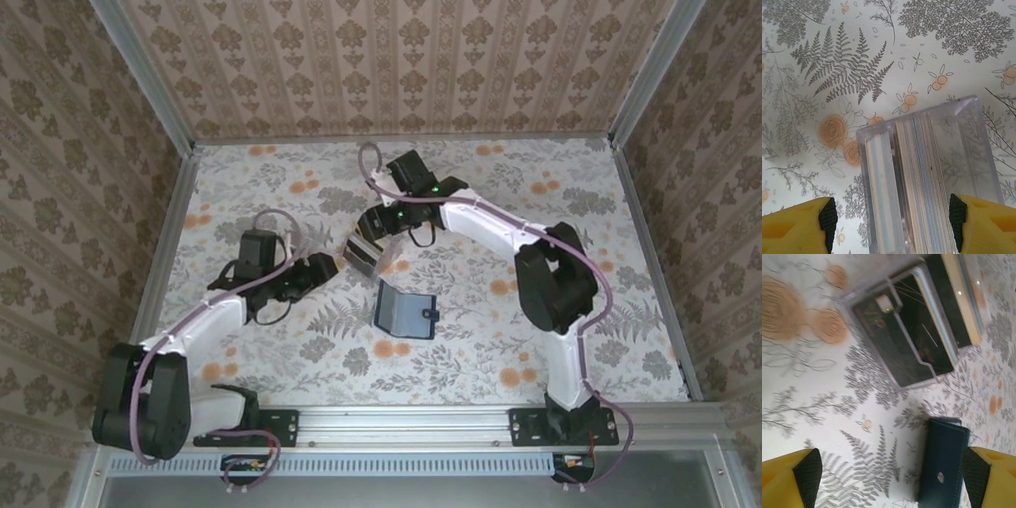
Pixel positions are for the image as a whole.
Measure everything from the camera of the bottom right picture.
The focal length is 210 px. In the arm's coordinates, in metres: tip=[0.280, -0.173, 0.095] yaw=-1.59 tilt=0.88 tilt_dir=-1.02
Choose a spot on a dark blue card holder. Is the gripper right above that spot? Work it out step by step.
Dark blue card holder: at (943, 465)
Spot straight below the gripper: (812, 427)
Offset right in the image ~ 0.112 m
Offset up in the image ~ -0.052 m
Image right, in the arm's axes = (cos(yaw), sin(yaw)) = (cos(-1.59), sin(-1.59)) = (-0.019, -1.000)
Image up, in the arm's axes = (-sin(yaw), cos(yaw)) = (1.000, -0.019)
Move = offset right * image right + offset up * image up = 0.112 * (-0.019, -1.000) + (-0.052) * (1.000, -0.019) = (-0.054, -0.111) m
Goal = tip + move = (0.280, -0.173) + (-0.054, -0.111) = (0.226, -0.284) m
Length of the move = sqrt((-0.054)**2 + (-0.111)**2) = 0.123 m
Lined up (within 0.02 m)? 0.123 >= 0.02, so no
